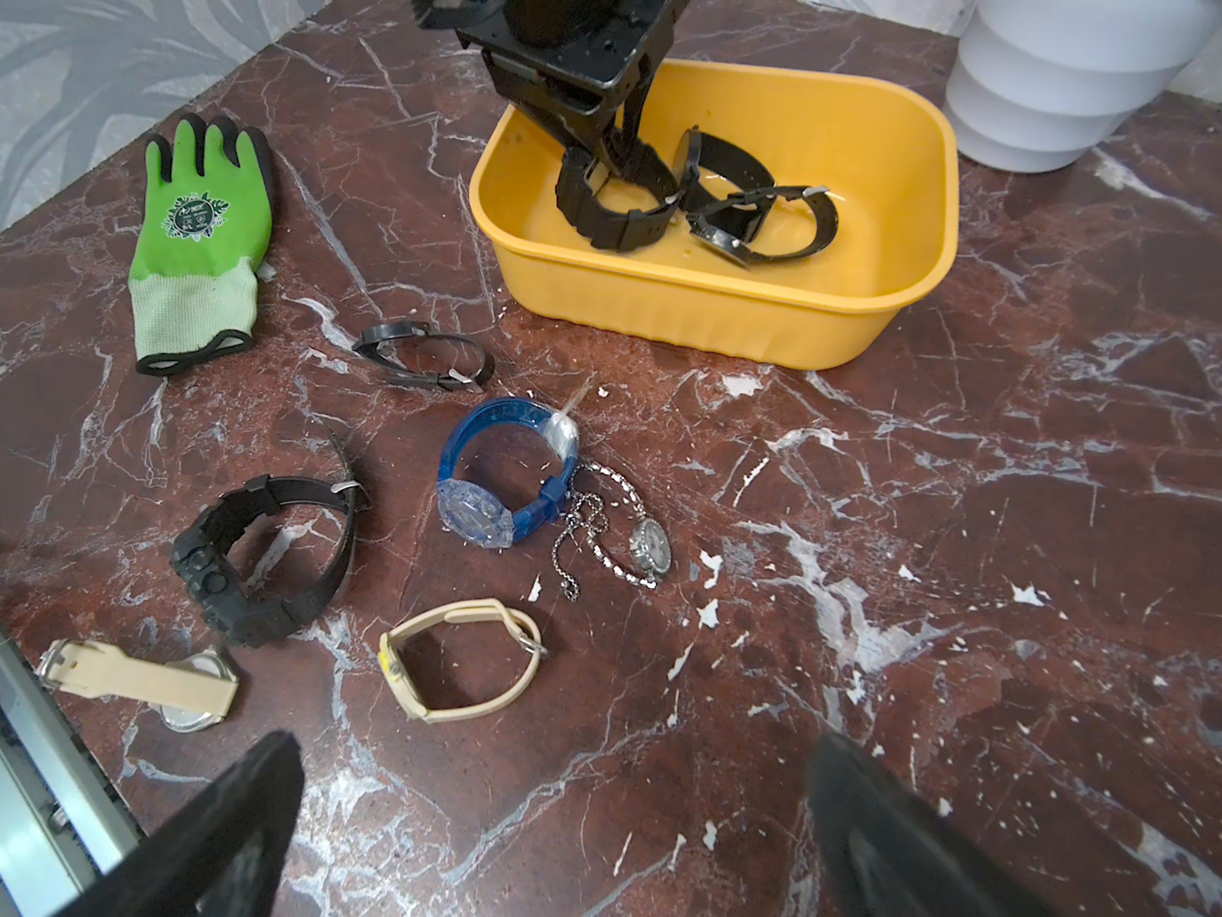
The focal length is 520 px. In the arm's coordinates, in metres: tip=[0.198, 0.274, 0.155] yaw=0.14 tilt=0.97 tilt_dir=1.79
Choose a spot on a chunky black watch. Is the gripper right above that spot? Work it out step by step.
Chunky black watch: pixel (254, 622)
Going straight down, the gripper lands at: (588, 763)
Gap right in the image ≈ -0.143 m
Gap up in the image ≈ 0.048 m
Image right, in the arm's axes = (cos(yaw), sin(yaw)) = (cos(0.14), sin(0.14)) = (0.990, 0.140)
Image up, in the arm's axes = (-sin(yaw), cos(yaw)) = (-0.140, 0.990)
Move = gap right × image right + gap up × image up = -0.143 × (0.990, 0.140) + 0.048 × (-0.140, 0.990) = (-0.148, 0.028) m
Goal = tip + move = (0.198, 0.274) + (-0.148, 0.028) = (0.050, 0.302) m
Length of the move = √((-0.148)² + 0.028²) = 0.151 m
Lined up (within 0.02 m)? 0.151 ≥ 0.02, so no
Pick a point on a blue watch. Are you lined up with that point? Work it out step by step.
Blue watch: pixel (478, 517)
Going straight down, the gripper lands at: (588, 763)
Gap right in the image ≈ -0.048 m
Gap up in the image ≈ 0.093 m
Image right, in the arm's axes = (cos(yaw), sin(yaw)) = (cos(0.14), sin(0.14)) = (0.990, 0.140)
Image up, in the arm's axes = (-sin(yaw), cos(yaw)) = (-0.140, 0.990)
Move = gap right × image right + gap up × image up = -0.048 × (0.990, 0.140) + 0.093 × (-0.140, 0.990) = (-0.061, 0.085) m
Goal = tip + move = (0.198, 0.274) + (-0.061, 0.085) = (0.137, 0.359) m
Length of the move = √((-0.061)² + 0.085²) = 0.105 m
Lined up (within 0.02 m)? 0.105 ≥ 0.02, so no
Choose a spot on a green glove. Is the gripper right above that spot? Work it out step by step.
Green glove: pixel (208, 192)
Going straight down, the gripper lands at: (588, 763)
Gap right in the image ≈ -0.271 m
Gap up in the image ≈ 0.342 m
Image right, in the arm's axes = (cos(yaw), sin(yaw)) = (cos(0.14), sin(0.14)) = (0.990, 0.140)
Image up, in the arm's axes = (-sin(yaw), cos(yaw)) = (-0.140, 0.990)
Move = gap right × image right + gap up × image up = -0.271 × (0.990, 0.140) + 0.342 × (-0.140, 0.990) = (-0.316, 0.301) m
Goal = tip + move = (0.198, 0.274) + (-0.316, 0.301) = (-0.118, 0.575) m
Length of the move = √((-0.316)² + 0.301²) = 0.436 m
Lined up (within 0.02 m)? 0.436 ≥ 0.02, so no
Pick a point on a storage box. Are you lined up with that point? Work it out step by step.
Storage box: pixel (855, 135)
Going straight down, the gripper lands at: (588, 763)
Gap right in the image ≈ 0.170 m
Gap up in the image ≈ 0.313 m
Image right, in the arm's axes = (cos(yaw), sin(yaw)) = (cos(0.14), sin(0.14)) = (0.990, 0.140)
Image up, in the arm's axes = (-sin(yaw), cos(yaw)) = (-0.140, 0.990)
Move = gap right × image right + gap up × image up = 0.170 × (0.990, 0.140) + 0.313 × (-0.140, 0.990) = (0.124, 0.334) m
Goal = tip + move = (0.198, 0.274) + (0.124, 0.334) = (0.322, 0.608) m
Length of the move = √(0.124² + 0.334²) = 0.356 m
Lined up (within 0.02 m)? 0.356 ≥ 0.02, so no
